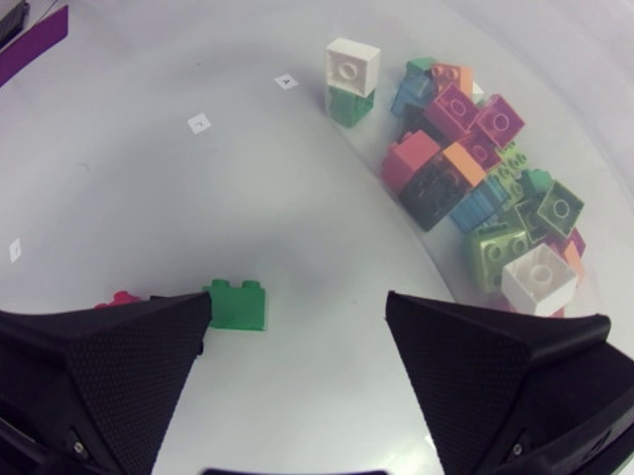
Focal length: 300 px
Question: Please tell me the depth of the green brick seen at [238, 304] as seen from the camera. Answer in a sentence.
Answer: The depth is 13.9 cm.

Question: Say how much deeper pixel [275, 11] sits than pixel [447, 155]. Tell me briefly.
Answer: About 15.3 cm further away.

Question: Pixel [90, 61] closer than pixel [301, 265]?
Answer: nope

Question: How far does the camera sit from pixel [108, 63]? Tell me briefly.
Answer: Maybe 23.7 cm.

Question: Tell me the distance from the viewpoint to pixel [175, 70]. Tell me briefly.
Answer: 23.4 cm.

